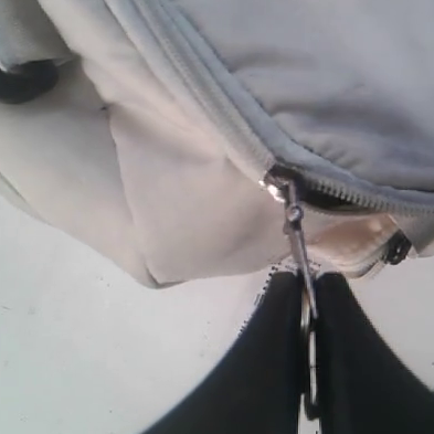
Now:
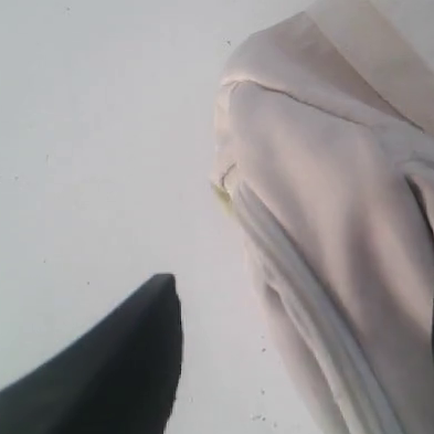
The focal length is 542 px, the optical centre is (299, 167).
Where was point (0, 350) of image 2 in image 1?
out of view
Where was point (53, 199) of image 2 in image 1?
out of view
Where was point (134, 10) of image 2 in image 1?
out of view
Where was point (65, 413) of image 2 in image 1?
on the gripper
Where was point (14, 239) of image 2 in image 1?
out of view
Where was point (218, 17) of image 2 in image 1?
out of view
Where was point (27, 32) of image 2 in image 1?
out of view
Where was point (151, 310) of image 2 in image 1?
on the gripper
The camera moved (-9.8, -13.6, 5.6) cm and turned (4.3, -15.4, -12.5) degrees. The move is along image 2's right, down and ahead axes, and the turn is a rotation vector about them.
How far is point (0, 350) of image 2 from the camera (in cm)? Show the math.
Match in image 1: out of view, so can't triangulate
Depth ≈ 38.2 cm
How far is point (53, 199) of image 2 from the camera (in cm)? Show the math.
Match in image 1: out of view, so can't triangulate
Depth ≈ 38.3 cm
